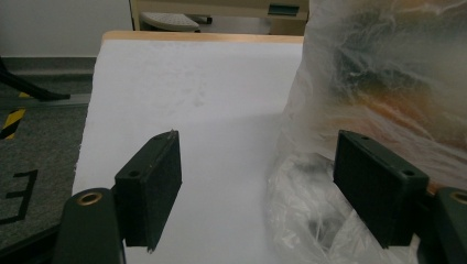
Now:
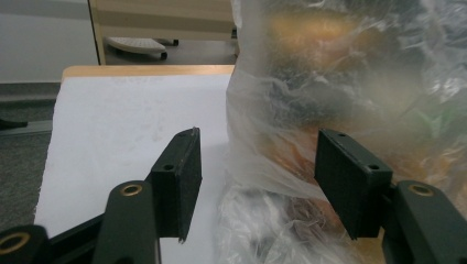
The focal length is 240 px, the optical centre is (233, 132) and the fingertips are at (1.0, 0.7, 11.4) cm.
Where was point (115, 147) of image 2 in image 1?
[154, 110]
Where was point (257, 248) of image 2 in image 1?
[318, 229]
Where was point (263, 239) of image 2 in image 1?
[325, 220]
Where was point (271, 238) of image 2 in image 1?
[336, 219]
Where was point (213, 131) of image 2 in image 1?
[257, 100]
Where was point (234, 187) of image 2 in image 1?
[290, 158]
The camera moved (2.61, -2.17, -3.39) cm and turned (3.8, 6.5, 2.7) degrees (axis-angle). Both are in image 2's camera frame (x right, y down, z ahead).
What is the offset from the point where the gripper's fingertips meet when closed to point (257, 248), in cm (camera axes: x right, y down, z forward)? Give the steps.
Same point in image 1: (318, 229)
Lens distortion: small
Without the rotation = (318, 229) rotated by (-3.8, -6.5, -2.7) degrees = (295, 241)
Disparity in x = 295 - 257 = 38 px
Pixels from centre = 295 - 233 = 62 px
Depth = (focal length * move right - pixels from centre * move ahead) / disparity = (240 * 2.61 - 62 * (-3.39)) / 38 = (626.4 - (-210.18)) / 38 = 836.58 / 38 = 22.0 cm
Right of the camera = (x - centre x) * depth / focal length = (257 - 233) * 22.0 / 240 = 2.2 cm
Down from the camera = (y - centre y) * depth / focal length = (248 - 132) * 22.0 / 240 = 10.6 cm
Offset = (right, down, depth) - fingertips = (2.2, 10.6, 22.0) - (1.0, 0.7, 11.4) = (1.2, 9.9, 10.6) cm
Between the fingers? no
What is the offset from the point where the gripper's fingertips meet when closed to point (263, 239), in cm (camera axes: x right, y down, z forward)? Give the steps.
Same point in image 1: (325, 220)
Lens distortion: small
Without the rotation = (325, 220) rotated by (-3.8, -6.5, -2.7) degrees = (301, 231)
Disparity in x = 301 - 263 = 38 px
Pixels from centre = 301 - 233 = 68 px
Depth = (focal length * move right - pixels from centre * move ahead) / disparity = (240 * 2.61 - 68 * (-3.39)) / 38 = (626.4 - (-230.52)) / 38 = 856.92 / 38 = 22.6 cm
Right of the camera = (x - centre x) * depth / focal length = (263 - 233) * 22.6 / 240 = 2.8 cm
Down from the camera = (y - centre y) * depth / focal length = (239 - 132) * 22.6 / 240 = 10.1 cm
Offset = (right, down, depth) - fingertips = (2.8, 10.1, 22.6) - (1.0, 0.7, 11.4) = (1.8, 9.4, 11.2) cm
Between the fingers? no
